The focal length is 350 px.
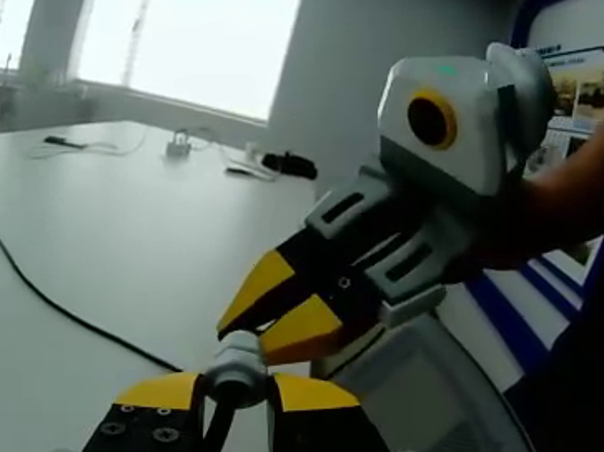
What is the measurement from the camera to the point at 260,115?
2.425 meters

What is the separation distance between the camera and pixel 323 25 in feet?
7.061

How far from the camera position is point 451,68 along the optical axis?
14.1 cm

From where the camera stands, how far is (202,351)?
40.1 cm

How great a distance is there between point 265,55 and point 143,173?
1671 mm

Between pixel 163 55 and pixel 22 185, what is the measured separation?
2142 millimetres

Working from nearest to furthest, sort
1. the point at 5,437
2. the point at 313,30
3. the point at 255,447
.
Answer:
the point at 5,437 → the point at 255,447 → the point at 313,30

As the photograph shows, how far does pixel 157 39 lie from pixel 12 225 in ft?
7.913

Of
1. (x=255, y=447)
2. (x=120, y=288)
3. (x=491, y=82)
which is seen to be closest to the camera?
(x=491, y=82)

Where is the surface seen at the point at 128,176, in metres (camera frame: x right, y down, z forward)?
(-0.503, -0.145, 0.935)

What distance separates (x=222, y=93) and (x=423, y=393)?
8.138 ft

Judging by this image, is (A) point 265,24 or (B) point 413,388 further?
(A) point 265,24

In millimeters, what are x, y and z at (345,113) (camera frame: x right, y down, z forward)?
(313, -756, 2310)

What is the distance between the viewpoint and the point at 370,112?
7.517 feet

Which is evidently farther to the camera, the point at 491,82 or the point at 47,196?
the point at 47,196

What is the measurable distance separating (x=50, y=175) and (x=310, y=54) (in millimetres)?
1954

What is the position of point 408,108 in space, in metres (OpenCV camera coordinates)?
(0.054, -0.056, 0.161)

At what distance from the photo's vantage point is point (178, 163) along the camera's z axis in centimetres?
125.8

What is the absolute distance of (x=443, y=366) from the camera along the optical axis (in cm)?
29.2

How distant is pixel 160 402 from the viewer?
0.271ft

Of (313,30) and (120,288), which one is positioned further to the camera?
(313,30)

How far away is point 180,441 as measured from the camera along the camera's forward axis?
68 millimetres

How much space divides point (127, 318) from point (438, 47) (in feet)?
8.169
